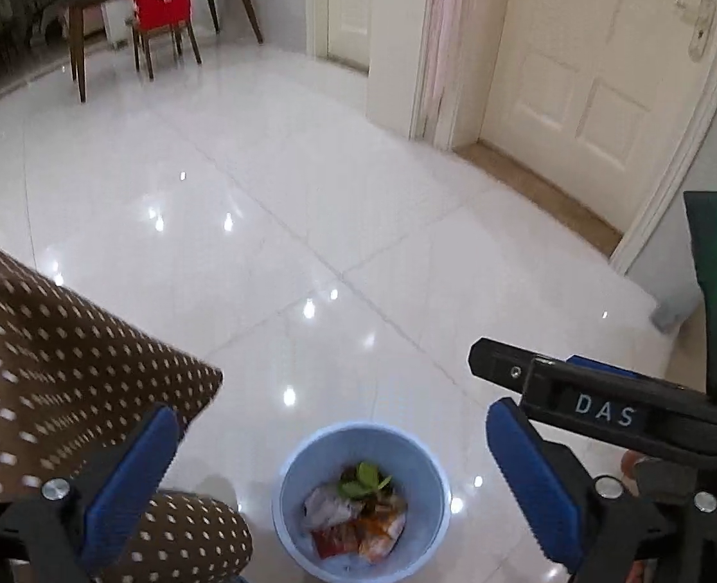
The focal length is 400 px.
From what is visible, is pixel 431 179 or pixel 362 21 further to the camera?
pixel 362 21

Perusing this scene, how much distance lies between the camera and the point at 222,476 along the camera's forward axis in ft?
2.318

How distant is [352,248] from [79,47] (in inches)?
95.18

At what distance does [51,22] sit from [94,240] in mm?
4566

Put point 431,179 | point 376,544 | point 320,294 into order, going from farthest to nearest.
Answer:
point 431,179
point 320,294
point 376,544

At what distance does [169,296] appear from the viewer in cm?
99.3

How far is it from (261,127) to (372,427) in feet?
4.925

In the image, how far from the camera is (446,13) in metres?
1.127

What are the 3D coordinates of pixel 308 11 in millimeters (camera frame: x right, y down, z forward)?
(-291, -1834, 2116)

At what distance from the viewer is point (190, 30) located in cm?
211.7

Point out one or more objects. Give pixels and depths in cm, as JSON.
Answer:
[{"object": "light blue bin", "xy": [292, 486], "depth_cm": 52.5}, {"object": "cream door", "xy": [603, 58], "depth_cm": 103.8}, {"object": "red-covered chair", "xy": [160, 0], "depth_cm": 176.5}, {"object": "orange packet", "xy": [379, 531], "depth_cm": 60.0}]

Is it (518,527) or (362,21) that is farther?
(362,21)

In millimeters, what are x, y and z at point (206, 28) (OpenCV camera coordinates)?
(-1398, -2526, 2974)

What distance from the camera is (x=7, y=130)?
5.983 feet

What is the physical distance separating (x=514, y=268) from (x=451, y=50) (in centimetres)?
81.7

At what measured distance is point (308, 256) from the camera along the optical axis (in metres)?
1.117

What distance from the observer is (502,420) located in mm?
104

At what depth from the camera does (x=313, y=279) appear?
1065 millimetres
